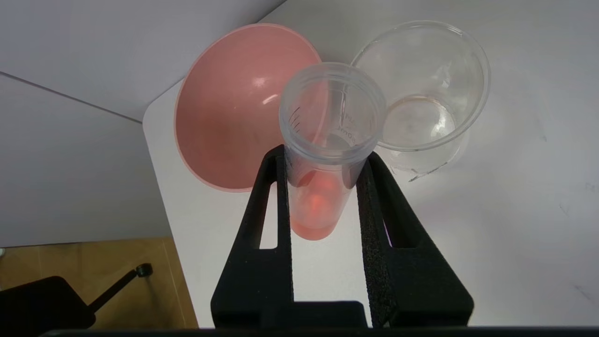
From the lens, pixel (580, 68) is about 9.1 in away.
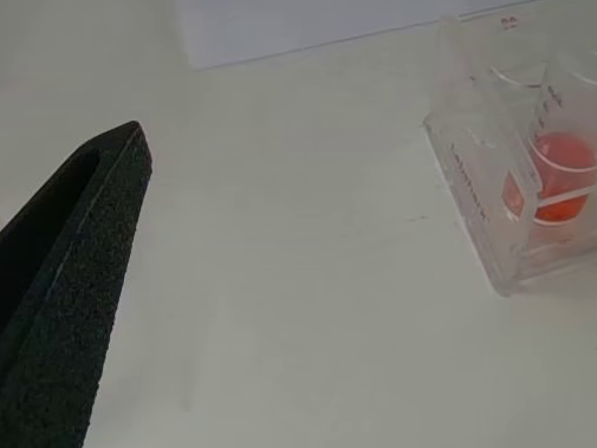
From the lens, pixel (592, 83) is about 10.1 in away.
